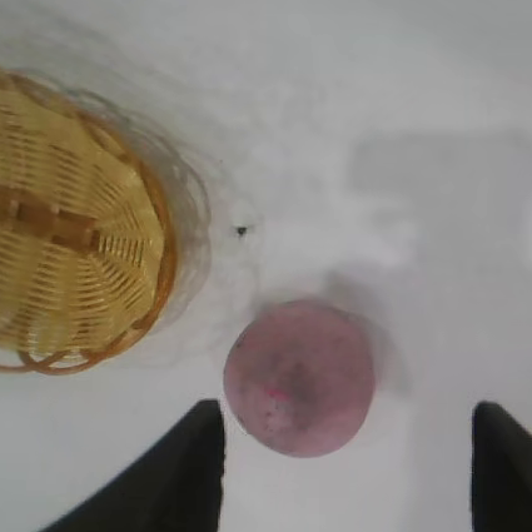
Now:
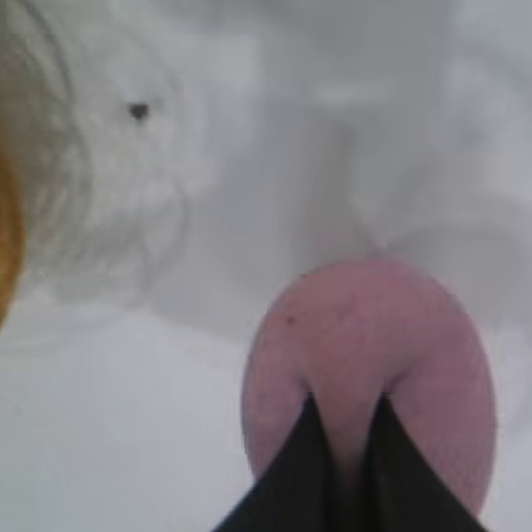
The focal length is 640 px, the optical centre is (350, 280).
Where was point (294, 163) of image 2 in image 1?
[319, 264]
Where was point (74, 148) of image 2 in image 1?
[204, 247]
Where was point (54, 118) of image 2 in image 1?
[197, 231]
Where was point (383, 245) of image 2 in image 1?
[367, 318]
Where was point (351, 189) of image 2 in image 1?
[349, 282]
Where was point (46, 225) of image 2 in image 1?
[181, 289]
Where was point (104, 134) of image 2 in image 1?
[221, 241]
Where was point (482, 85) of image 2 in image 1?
[424, 230]
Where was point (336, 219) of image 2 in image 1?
[340, 299]
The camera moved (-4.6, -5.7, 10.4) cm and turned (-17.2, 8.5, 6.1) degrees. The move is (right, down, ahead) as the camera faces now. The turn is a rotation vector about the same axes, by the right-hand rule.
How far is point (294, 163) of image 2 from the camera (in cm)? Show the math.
In image 1: (319, 264)
Lens distortion: small
With the camera's turn undone = (319, 264) rotated by (17.2, -8.5, -6.1) degrees = (205, 71)
Disparity in y = 71 - 163 = -92 px
Pixels from centre = 71 - 280 = -209 px
Depth = (focal length · move down - pixels from centre · move ahead) / disparity = (640 · (-5.7) - (-209) · 10.4) / (-92) = (-3648 - (-2173.6)) / (-92) = -1474.4 / (-92) = 16.0 cm
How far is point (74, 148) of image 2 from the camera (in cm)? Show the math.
In image 1: (204, 247)
Lens distortion: small
With the camera's turn undone = (204, 247) rotated by (17.2, -8.5, -6.1) degrees = (73, 62)
Disparity in y = 62 - 148 = -86 px
Pixels from centre = 62 - 280 = -218 px
Depth = (focal length · move down - pixels from centre · move ahead) / disparity = (640 · (-5.7) - (-218) · 10.4) / (-86) = (-3648 - (-2267.2)) / (-86) = -1380.8 / (-86) = 16.1 cm
